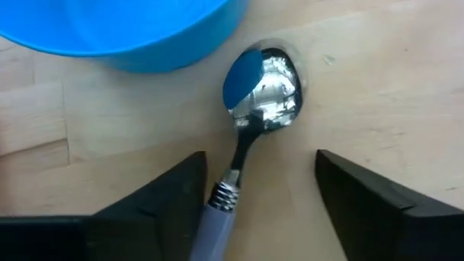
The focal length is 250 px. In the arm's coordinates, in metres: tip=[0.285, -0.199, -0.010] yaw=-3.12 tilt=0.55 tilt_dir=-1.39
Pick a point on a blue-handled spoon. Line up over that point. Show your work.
Blue-handled spoon: pixel (259, 89)
Spot straight below the gripper: (266, 163)
Error right in the picture ≈ -0.002 m
Error up in the picture ≈ 0.029 m
Picture right, in the arm's axes = (cos(yaw), sin(yaw)) = (cos(-3.12), sin(-3.12)) = (-1.000, -0.022)
Picture up, in the arm's axes = (-sin(yaw), cos(yaw)) = (0.022, -1.000)
Move = error right × picture right + error up × picture up = -0.002 × (-1.000, -0.022) + 0.029 × (0.022, -1.000) = (0.003, -0.029) m
Target = tip + move = (0.285, -0.199) + (0.003, -0.029) = (0.288, -0.228) m
Length of the move = √(0.003² + (-0.029)²) = 0.029 m
Lined up already (within 0.02 m)? 0.029 ≥ 0.02, so no
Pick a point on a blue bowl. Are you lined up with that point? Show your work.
Blue bowl: pixel (113, 20)
Spot straight below the gripper: (266, 163)
Error right in the picture ≈ -0.075 m
Error up in the picture ≈ 0.070 m
Picture right, in the arm's axes = (cos(yaw), sin(yaw)) = (cos(-3.12), sin(-3.12)) = (-1.000, -0.022)
Picture up, in the arm's axes = (-sin(yaw), cos(yaw)) = (0.022, -1.000)
Move = error right × picture right + error up × picture up = -0.075 × (-1.000, -0.022) + 0.070 × (0.022, -1.000) = (0.077, -0.068) m
Target = tip + move = (0.285, -0.199) + (0.077, -0.068) = (0.362, -0.267) m
Length of the move = √(0.077² + (-0.068)²) = 0.103 m
Lined up (within 0.02 m)? 0.103 ≥ 0.02, so no
